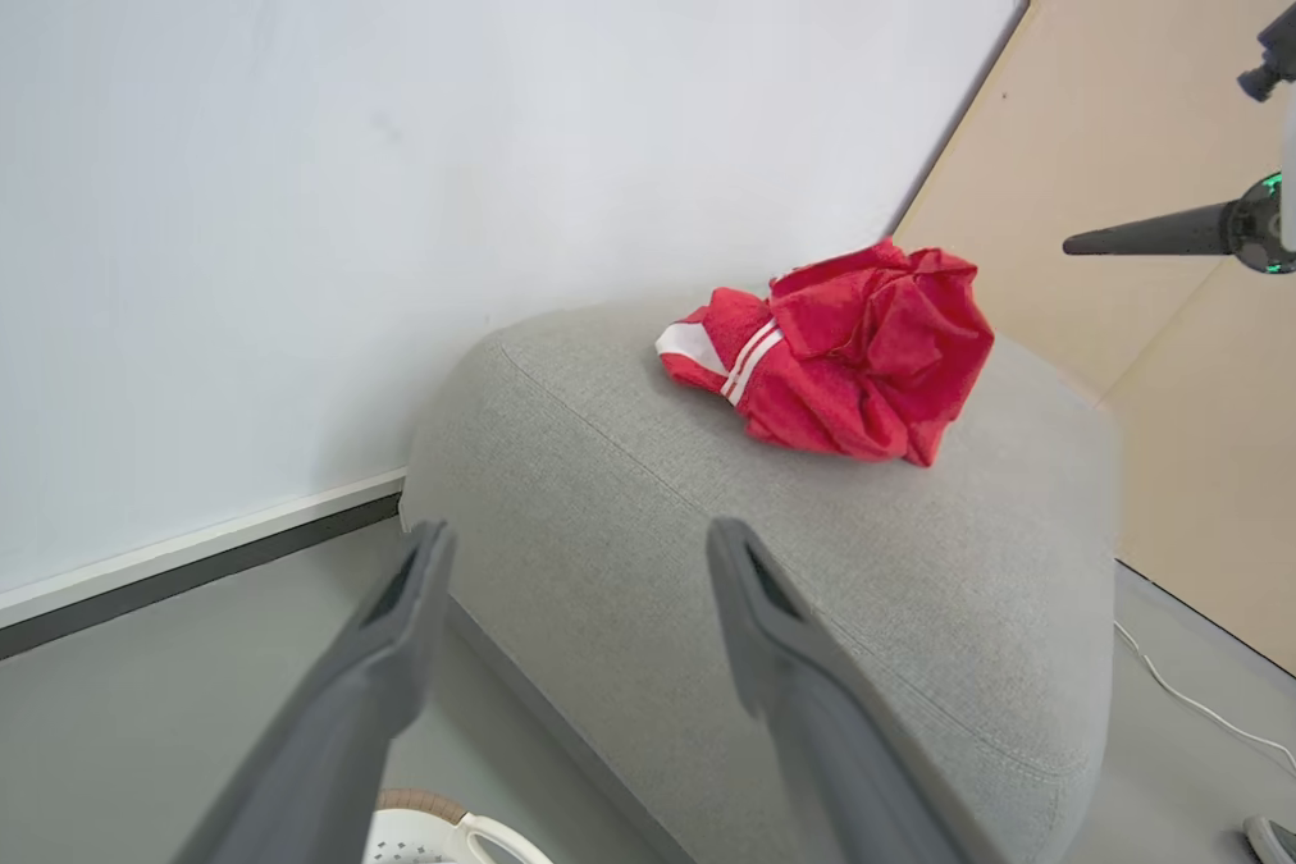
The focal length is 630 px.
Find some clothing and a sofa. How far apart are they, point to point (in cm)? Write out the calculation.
Clothing: at (845, 353), depth ≈ 42.6 cm
Sofa: at (897, 600), depth ≈ 38.9 cm
Gap across the image ≈ 16.4 cm
Depth gap = 42.6 - 38.9 = 3.7 cm
Distance = √(gap across the image² + depth gap²) = √(16.4² + 3.7²) = 16.8 cm
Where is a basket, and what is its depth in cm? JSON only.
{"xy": [461, 832], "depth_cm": 39.1}
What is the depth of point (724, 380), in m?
0.47
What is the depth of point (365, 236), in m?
0.52
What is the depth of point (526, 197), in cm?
62.5
